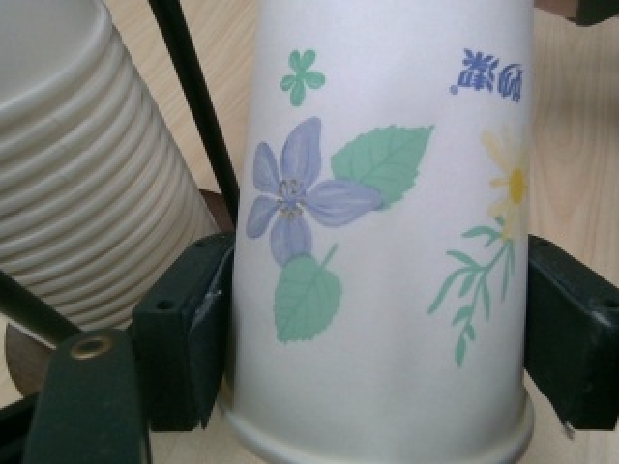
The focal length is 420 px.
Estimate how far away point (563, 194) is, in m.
0.196
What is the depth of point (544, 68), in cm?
26.3
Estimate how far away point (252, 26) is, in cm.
32.2
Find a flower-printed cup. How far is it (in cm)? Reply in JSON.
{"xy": [376, 366], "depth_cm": 5.0}
